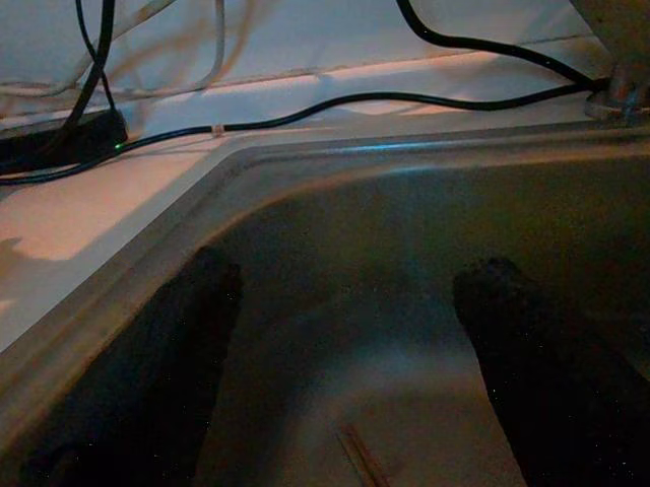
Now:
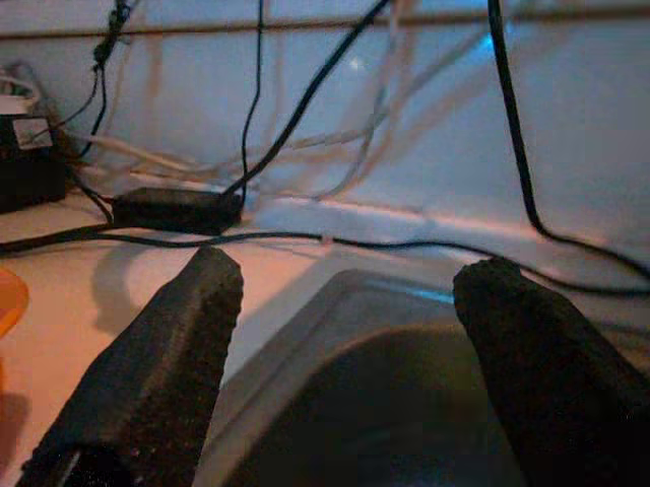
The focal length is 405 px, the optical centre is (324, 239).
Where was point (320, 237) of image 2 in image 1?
[209, 129]
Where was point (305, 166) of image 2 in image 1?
[173, 53]
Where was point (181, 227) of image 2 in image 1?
[52, 161]
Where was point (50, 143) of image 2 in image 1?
out of view
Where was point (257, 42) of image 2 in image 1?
out of view
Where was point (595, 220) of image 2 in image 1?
[498, 25]
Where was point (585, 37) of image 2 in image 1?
out of view
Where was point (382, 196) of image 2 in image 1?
[267, 65]
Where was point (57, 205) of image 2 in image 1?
out of view
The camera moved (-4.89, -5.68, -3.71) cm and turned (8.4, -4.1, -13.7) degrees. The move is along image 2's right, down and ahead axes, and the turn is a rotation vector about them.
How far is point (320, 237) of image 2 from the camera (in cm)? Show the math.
Same point in image 1: (209, 129)
Lens distortion: small
Corrected for the turn = (209, 129) rotated by (-8.4, 4.1, 13.7) degrees = (264, 172)
Parallax in y = 172 − 237 = -65 px
Pixels from centre = 172 − 239 = -67 px
Depth = (focal length × move down − pixels from centre × move ahead) ÷ parallax = (405 × (-5.68) − (-67) × (-3.71)) ÷ (-65) = (-2300.4 − 248.57) ÷ (-65) = -2548.97 ÷ (-65) = 39.2 cm
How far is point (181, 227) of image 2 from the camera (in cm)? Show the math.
Same point in image 1: (52, 161)
Lens distortion: small
Corrected for the turn = (52, 161) rotated by (-8.4, 4.1, 13.7) degrees = (116, 168)
Parallax in x = 116 − 181 = -65 px
Pixels from centre = 116 − 324 = -208 px
Depth = (focal length × move right − pixels from centre × move ahead) ÷ parallax = (405 × (-4.89) − (-208) × (-3.71)) ÷ (-65) = (-1980.45 − 771.68) ÷ (-65) = -2752.13 ÷ (-65) = 42.3 cm
